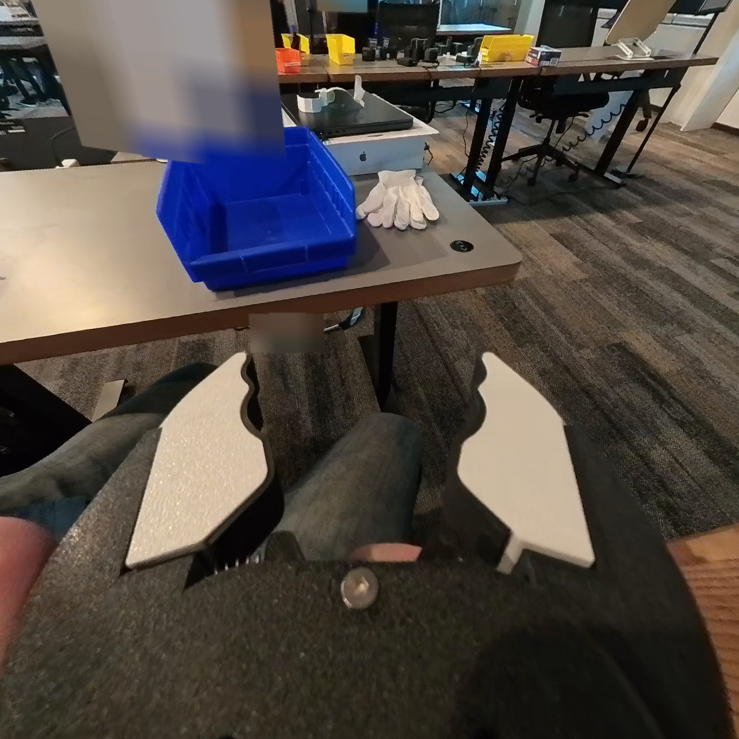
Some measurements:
- The empty blue bin at <259, 224> to the white box at <376, 154>, how far? (in m)
- 0.30 metres
- Compute the depth of the point at <732, 146> in camera coordinates. (in m)
- 3.23 metres
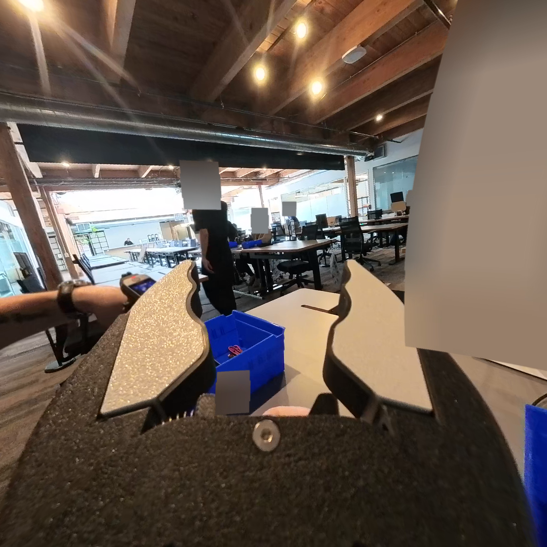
- The wristwatch at <67, 298> to the point at <498, 484>, how far? (in m)
- 0.49 metres
- Compute the depth of the wristwatch at <67, 298> in camera coordinates. (in m)
- 0.36 metres
